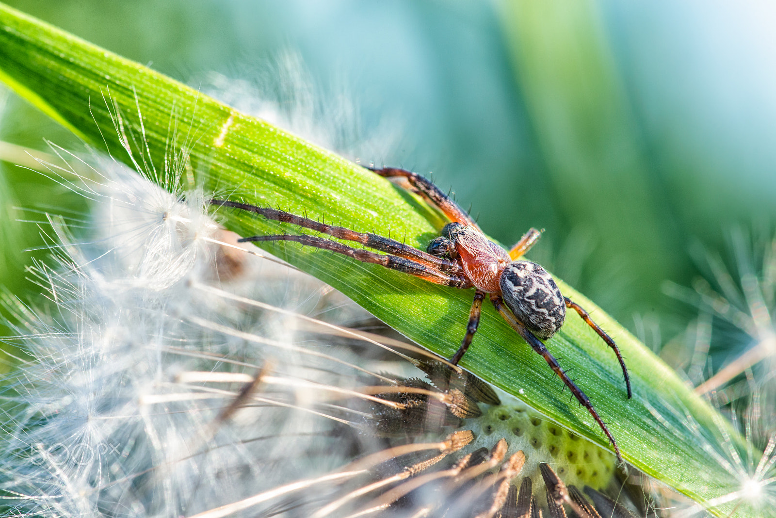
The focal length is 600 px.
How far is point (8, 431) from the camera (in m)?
0.026
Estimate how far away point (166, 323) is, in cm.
2.5
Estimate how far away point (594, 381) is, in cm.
2.3
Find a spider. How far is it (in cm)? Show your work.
Location: (465, 273)
Edges: (210, 202), (623, 360)
Size in pixels = √((623 − 210)² + (360 − 202)²) = 442 px
True size ≈ 2.0 cm
Depth = focal length × true size ÷ size in pixels = 600 × 2.0 ÷ 442 = 2.7 cm
